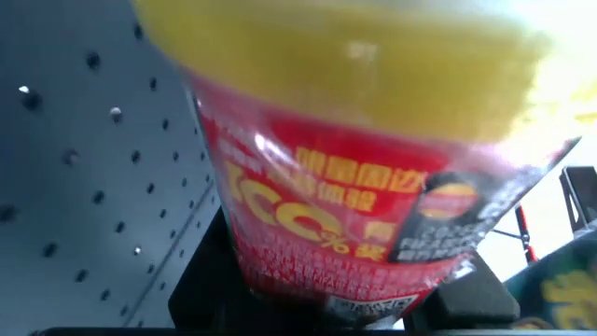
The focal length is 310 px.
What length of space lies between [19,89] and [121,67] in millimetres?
38

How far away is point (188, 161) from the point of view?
0.607 ft

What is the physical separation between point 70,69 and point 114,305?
0.371ft

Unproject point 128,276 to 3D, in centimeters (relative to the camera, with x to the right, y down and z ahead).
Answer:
(-8.6, 5.2, 15.4)

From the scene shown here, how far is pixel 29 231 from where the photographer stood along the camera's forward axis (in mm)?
94

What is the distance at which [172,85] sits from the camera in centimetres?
14.9

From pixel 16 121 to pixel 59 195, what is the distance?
0.095 ft

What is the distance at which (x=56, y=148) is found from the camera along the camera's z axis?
0.10 meters

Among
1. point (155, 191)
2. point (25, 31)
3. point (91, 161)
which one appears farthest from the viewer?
point (155, 191)

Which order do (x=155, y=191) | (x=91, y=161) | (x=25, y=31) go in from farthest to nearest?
(x=155, y=191)
(x=91, y=161)
(x=25, y=31)

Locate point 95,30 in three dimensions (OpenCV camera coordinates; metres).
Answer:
(-0.066, -0.047, 0.099)

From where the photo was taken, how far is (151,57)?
12.9cm

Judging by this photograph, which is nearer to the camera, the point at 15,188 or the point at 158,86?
the point at 15,188

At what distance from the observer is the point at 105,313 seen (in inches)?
5.68

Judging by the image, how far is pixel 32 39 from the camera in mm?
81

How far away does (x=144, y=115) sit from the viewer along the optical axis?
13.3 centimetres

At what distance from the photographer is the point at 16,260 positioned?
9.3 cm

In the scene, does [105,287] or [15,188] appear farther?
[105,287]

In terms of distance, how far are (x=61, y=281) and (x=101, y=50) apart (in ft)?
0.28

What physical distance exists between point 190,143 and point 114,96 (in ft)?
0.23

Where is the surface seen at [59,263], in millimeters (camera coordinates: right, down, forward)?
(-86, 32, 110)

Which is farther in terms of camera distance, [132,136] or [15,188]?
[132,136]

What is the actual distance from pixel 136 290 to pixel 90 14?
0.442 ft
